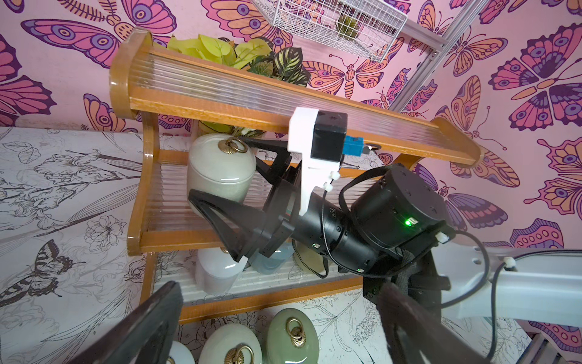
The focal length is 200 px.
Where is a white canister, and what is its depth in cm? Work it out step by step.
Pixel: (217, 271)
Opposite edges: (195, 264), (236, 279)
Apparent size = sqrt((236 - 195)**2 + (279 - 264)**2) = 44 px
True size ~ 6.0 cm
Depth = focal length * true size / apparent size = 200 * 6.0 / 44 = 27.3 cm
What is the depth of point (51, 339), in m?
0.252
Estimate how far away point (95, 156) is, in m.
0.433
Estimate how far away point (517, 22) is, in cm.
53.4
